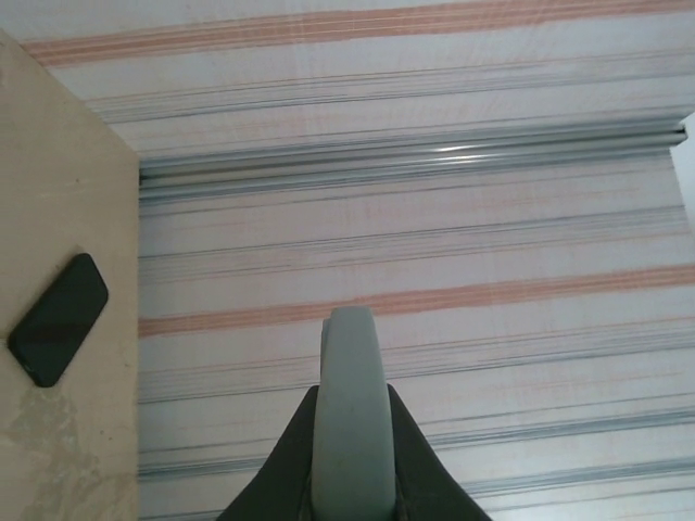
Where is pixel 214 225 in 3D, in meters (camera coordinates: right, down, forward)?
(-0.222, -0.056, 0.731)

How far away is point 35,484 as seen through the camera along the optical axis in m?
0.399

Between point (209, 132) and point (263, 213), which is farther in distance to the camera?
point (263, 213)

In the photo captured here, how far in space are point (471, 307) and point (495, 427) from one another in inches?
7.58

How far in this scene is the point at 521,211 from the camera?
744 millimetres

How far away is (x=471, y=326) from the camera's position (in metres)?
0.704

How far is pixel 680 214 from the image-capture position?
0.746 m

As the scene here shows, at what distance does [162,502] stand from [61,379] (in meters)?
0.313

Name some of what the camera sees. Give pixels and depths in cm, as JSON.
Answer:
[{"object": "grey phone case", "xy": [351, 413], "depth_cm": 7.5}]

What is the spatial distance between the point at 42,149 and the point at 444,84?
493 millimetres

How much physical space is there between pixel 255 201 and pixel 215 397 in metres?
0.333

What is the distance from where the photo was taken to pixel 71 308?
1.512ft

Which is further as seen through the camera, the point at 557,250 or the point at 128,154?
the point at 557,250

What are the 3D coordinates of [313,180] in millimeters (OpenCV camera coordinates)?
(-53, -136, 747)

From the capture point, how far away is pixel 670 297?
71.6 cm

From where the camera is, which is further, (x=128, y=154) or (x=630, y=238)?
(x=630, y=238)

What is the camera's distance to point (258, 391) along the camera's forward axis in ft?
2.224

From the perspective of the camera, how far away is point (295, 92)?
566mm
